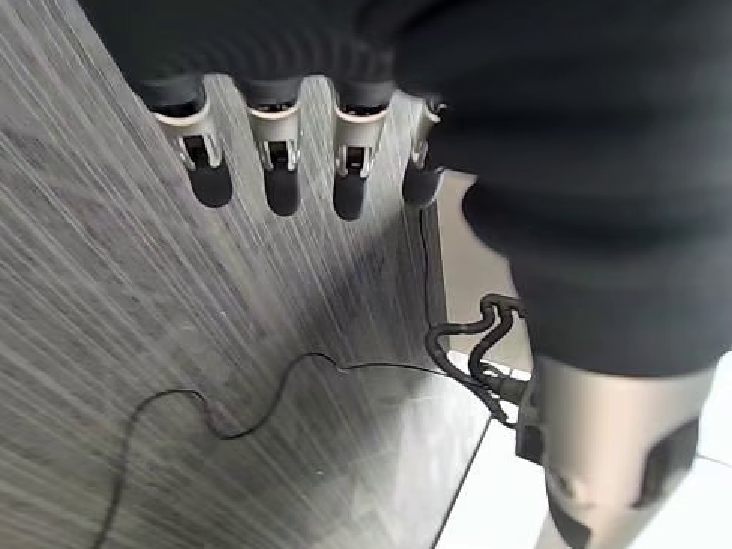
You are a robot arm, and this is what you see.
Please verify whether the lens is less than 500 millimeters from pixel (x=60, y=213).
No.
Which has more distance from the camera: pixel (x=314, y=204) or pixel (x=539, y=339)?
Pixel (x=314, y=204), it's more distant.
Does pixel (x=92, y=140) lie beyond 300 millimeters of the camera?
Yes.
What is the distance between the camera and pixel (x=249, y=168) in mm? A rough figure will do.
Its depth is about 926 millimeters.
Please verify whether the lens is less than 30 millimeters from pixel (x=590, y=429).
No.
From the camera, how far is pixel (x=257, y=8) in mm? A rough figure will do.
I'd estimate 70 millimeters.
